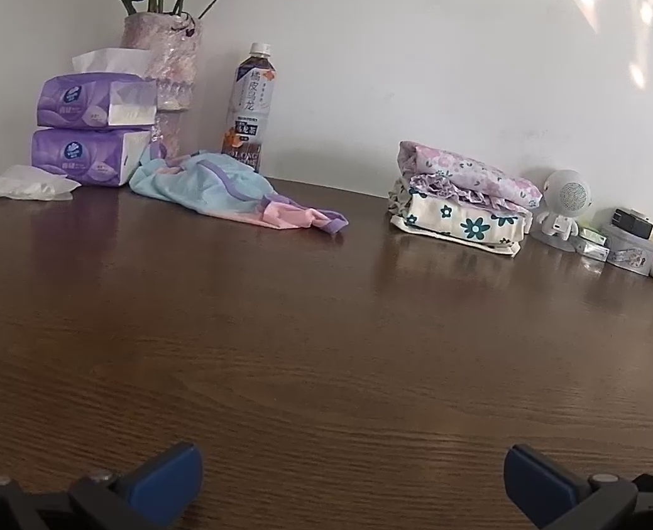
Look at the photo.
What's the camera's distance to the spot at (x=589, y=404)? It's about 10.0 inches away.
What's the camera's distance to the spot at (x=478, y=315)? It's about 14.0 inches away.
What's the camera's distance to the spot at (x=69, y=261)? It's about 12.5 inches away.
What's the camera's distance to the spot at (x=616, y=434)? It's about 8.8 inches away.
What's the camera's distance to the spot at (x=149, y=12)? It's about 22.6 inches away.
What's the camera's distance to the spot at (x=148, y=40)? It's about 23.0 inches away.
